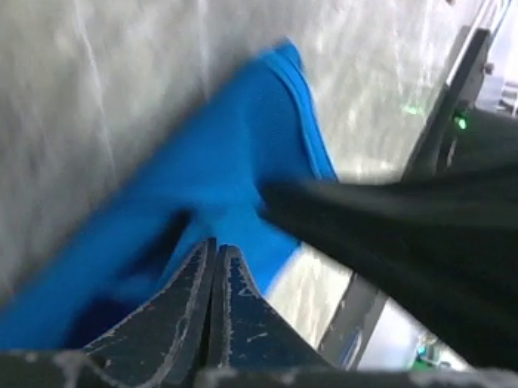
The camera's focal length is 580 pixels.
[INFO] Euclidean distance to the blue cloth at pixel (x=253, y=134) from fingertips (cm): 3.4
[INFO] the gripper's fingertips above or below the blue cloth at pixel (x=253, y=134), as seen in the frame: below
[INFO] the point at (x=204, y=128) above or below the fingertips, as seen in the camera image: above
